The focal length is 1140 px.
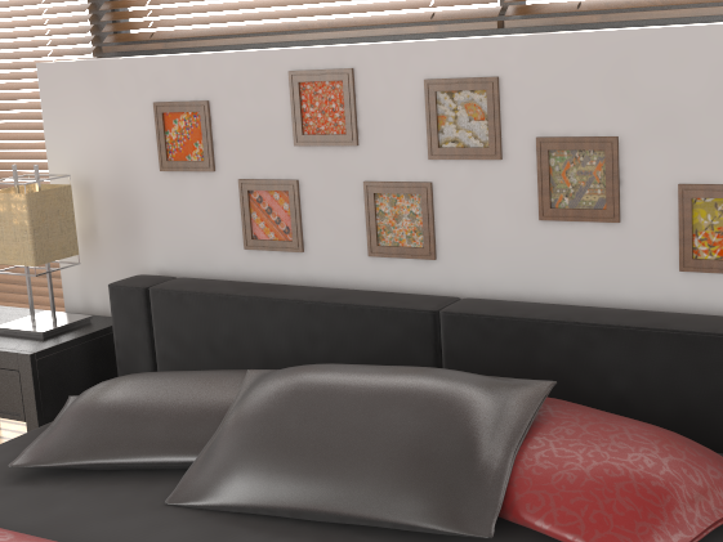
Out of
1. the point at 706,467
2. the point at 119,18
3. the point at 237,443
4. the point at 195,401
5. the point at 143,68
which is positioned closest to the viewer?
the point at 706,467

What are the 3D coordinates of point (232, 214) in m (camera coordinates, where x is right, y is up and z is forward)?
(-0.36, 0.16, 3.24)

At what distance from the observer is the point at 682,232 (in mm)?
2560

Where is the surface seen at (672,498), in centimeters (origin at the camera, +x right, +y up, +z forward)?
(54, -40, 199)

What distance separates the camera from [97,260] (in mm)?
3563

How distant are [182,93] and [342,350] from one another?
909 mm

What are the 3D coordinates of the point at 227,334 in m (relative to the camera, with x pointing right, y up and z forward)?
(-0.36, -0.17, 3.10)

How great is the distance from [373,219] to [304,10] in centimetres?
73

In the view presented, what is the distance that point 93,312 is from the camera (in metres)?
3.62

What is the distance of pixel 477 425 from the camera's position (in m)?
2.17

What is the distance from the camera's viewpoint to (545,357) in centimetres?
261

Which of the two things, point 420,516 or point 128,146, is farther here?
point 128,146

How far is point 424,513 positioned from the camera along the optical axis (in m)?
2.09

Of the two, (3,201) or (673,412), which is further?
(3,201)

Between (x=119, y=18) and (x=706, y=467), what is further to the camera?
(x=119, y=18)

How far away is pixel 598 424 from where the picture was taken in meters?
2.20

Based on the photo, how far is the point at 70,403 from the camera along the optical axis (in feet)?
9.40

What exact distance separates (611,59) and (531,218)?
0.43 metres

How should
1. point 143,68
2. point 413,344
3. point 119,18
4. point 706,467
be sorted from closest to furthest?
1. point 706,467
2. point 413,344
3. point 143,68
4. point 119,18

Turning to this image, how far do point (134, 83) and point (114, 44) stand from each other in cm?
49

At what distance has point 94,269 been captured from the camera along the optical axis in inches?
141

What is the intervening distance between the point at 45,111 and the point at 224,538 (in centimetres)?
184

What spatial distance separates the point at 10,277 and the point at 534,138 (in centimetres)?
230
